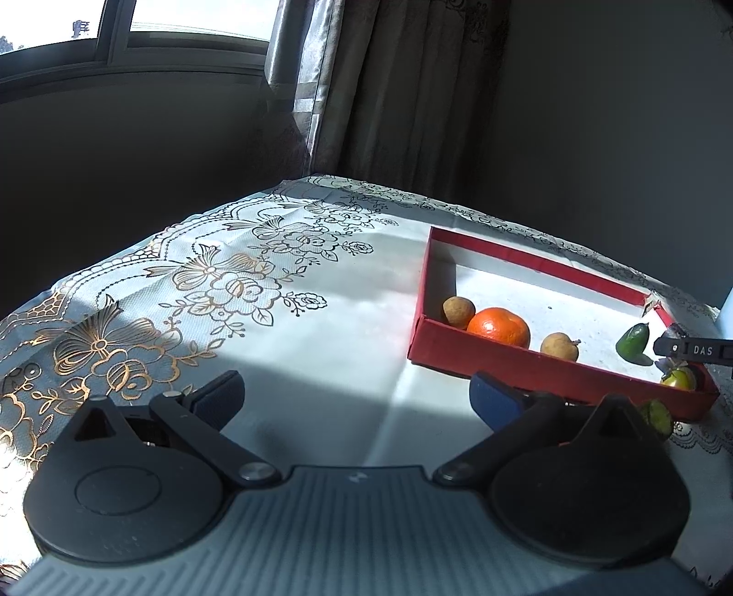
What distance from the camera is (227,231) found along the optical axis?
352mm

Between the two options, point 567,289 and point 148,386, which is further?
point 567,289

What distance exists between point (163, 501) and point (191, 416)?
38mm

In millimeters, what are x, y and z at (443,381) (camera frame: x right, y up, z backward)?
(55, -58, -210)

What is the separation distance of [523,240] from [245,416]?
51.2cm

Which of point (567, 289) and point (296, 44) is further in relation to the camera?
point (296, 44)

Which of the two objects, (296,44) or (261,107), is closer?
(296,44)

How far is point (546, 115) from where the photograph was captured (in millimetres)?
1053

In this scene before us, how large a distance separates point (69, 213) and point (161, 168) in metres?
0.227

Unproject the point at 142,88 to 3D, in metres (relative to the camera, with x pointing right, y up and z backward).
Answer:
(-0.441, 0.417, -0.504)

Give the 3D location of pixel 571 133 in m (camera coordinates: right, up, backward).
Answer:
(0.825, 0.611, -1.026)

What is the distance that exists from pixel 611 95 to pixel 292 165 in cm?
123.0

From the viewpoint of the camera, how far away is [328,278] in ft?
0.987

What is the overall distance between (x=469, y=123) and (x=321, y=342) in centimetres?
118.6

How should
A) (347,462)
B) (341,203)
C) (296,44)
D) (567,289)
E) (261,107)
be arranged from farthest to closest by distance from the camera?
1. (261,107)
2. (296,44)
3. (341,203)
4. (567,289)
5. (347,462)

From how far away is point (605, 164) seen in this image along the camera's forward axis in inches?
38.97

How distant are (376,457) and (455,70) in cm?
104.3

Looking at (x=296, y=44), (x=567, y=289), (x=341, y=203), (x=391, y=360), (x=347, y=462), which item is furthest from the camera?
(x=296, y=44)

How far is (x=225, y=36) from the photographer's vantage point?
1.857ft

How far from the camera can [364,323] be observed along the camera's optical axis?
251mm

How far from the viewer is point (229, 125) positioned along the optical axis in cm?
67.8

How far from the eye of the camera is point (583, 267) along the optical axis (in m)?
0.476

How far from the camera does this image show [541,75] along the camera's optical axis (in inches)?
39.33
